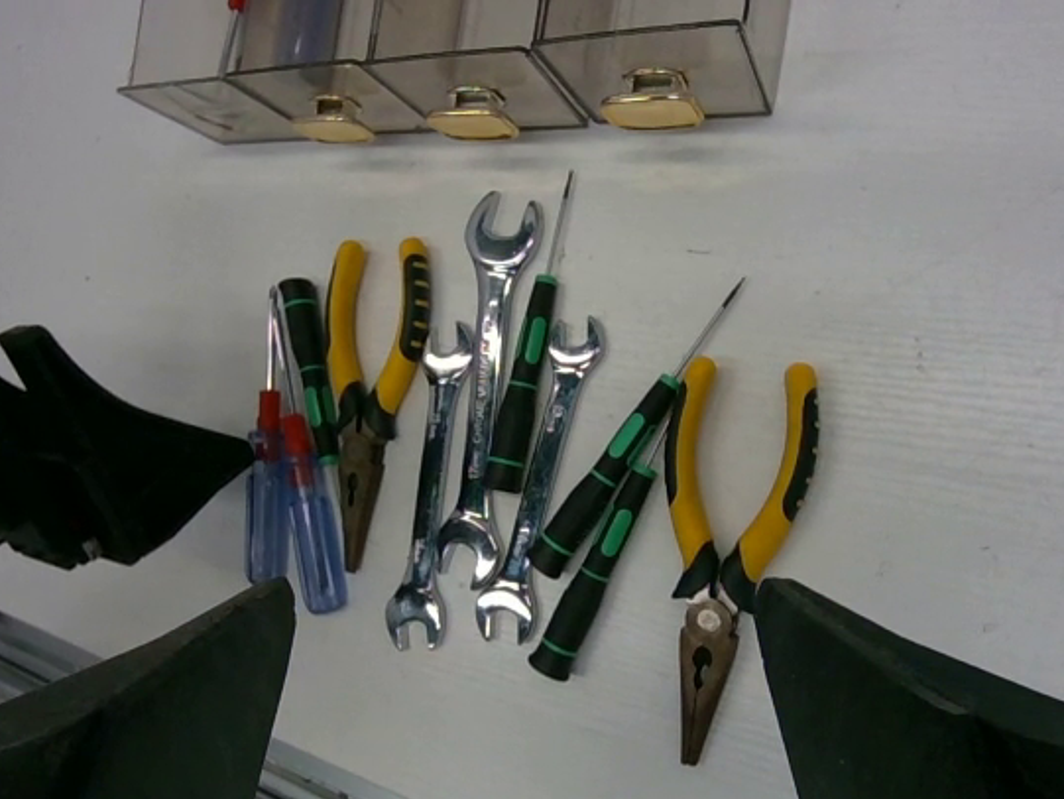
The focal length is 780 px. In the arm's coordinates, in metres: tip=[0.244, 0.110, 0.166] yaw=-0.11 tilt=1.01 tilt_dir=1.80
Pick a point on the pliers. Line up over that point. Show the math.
Pliers: at (720, 589)
Where the gripper would land: (724, 569)
Gap right in the image ≈ -0.002 m
Gap up in the image ≈ -0.008 m
Image right, in the arm's axes = (cos(yaw), sin(yaw)) = (cos(-0.11), sin(-0.11)) = (0.994, -0.110)
Image up, in the arm's axes = (-sin(yaw), cos(yaw)) = (0.110, 0.994)
Move = gap right * image right + gap up * image up = -0.002 * (0.994, -0.110) + (-0.008) * (0.110, 0.994) = (-0.003, -0.008) m
Target = tip + move = (0.244, 0.110) + (-0.003, -0.008) = (0.241, 0.102) m
Distance to move = sqrt((-0.003)^2 + (-0.008)^2) = 0.009 m
Lined up before the move (within 0.02 m)? 0.009 < 0.02, so yes
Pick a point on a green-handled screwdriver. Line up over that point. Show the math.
Green-handled screwdriver: at (589, 500)
Where the gripper would land: (724, 569)
Gap right in the image ≈ -0.056 m
Gap up in the image ≈ 0.028 m
Image right, in the arm's axes = (cos(yaw), sin(yaw)) = (cos(-0.11), sin(-0.11)) = (0.994, -0.110)
Image up, in the arm's axes = (-sin(yaw), cos(yaw)) = (0.110, 0.994)
Move = gap right * image right + gap up * image up = -0.056 * (0.994, -0.110) + 0.028 * (0.110, 0.994) = (-0.053, 0.034) m
Target = tip + move = (0.244, 0.110) + (-0.053, 0.034) = (0.191, 0.144) m
Distance to move = sqrt((-0.053)^2 + 0.034^2) = 0.063 m
Lined up before the move (within 0.02 m)? 0.063 >= 0.02, so no
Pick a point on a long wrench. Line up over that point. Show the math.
Long wrench: at (502, 256)
Where the gripper would land: (724, 569)
Gap right in the image ≈ -0.099 m
Gap up in the image ≈ 0.143 m
Image right, in the arm's axes = (cos(yaw), sin(yaw)) = (cos(-0.11), sin(-0.11)) = (0.994, -0.110)
Image up, in the arm's axes = (-sin(yaw), cos(yaw)) = (0.110, 0.994)
Move = gap right * image right + gap up * image up = -0.099 * (0.994, -0.110) + 0.143 * (0.110, 0.994) = (-0.083, 0.153) m
Target = tip + move = (0.244, 0.110) + (-0.083, 0.153) = (0.161, 0.263) m
Distance to move = sqrt((-0.083)^2 + 0.153^2) = 0.174 m
Lined up before the move (within 0.02 m)? 0.174 >= 0.02, so no
